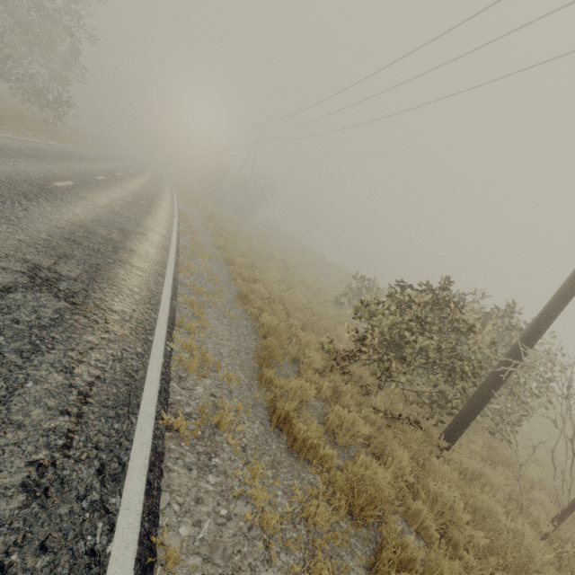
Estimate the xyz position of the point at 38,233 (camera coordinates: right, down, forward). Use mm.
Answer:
(-4573, -997, 5273)

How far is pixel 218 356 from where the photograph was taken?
5.09m

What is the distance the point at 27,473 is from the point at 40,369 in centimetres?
109

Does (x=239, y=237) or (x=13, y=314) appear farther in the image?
(x=239, y=237)

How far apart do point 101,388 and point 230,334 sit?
3.18 m

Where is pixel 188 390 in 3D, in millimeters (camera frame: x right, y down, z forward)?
(-1328, 1376, 3846)

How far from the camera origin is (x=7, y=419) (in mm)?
2262

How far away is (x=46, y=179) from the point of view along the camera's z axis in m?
8.73

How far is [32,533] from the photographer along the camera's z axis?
178 centimetres

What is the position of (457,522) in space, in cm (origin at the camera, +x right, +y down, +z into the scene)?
(251, 346, 423)

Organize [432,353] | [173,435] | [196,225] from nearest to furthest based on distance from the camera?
[173,435], [432,353], [196,225]

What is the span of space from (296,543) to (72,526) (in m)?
1.93

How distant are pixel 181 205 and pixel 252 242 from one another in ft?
19.9

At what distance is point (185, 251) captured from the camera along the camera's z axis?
33.7 feet

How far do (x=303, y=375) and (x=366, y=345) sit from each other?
1414 millimetres

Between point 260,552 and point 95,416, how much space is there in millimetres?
1929

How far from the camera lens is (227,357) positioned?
17.1ft

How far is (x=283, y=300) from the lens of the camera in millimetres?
9750

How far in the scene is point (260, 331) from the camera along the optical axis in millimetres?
6785

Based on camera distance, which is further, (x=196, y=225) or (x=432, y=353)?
(x=196, y=225)

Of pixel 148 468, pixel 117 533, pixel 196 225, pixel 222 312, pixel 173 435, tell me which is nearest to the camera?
pixel 117 533

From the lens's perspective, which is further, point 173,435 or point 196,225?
point 196,225
